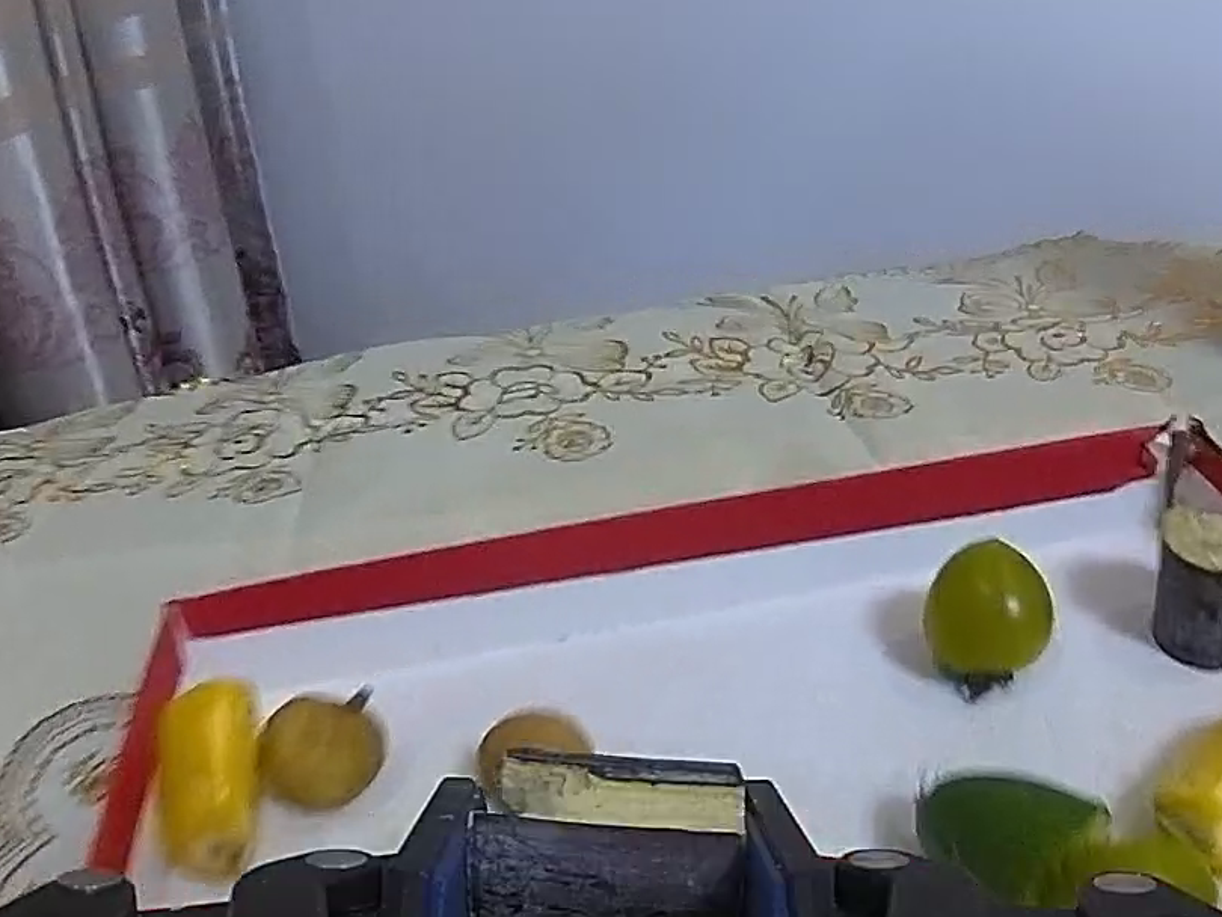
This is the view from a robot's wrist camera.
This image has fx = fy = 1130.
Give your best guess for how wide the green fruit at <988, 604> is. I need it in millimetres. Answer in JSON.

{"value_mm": 35}

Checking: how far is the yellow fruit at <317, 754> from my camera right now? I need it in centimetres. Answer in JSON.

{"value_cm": 26.4}

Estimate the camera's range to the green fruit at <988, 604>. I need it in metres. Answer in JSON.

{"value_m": 0.275}

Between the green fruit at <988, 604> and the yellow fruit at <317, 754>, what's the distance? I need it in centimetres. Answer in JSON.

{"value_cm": 17.1}

